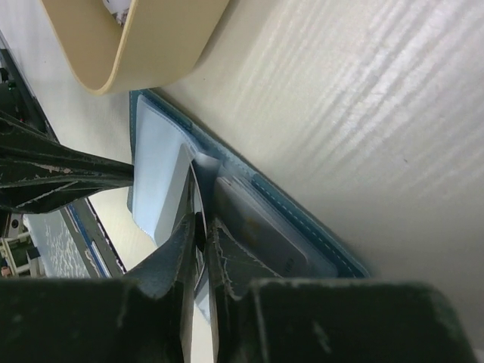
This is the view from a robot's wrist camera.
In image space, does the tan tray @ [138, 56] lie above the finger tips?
yes
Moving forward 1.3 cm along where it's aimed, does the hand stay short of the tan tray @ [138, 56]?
yes
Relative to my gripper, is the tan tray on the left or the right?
left
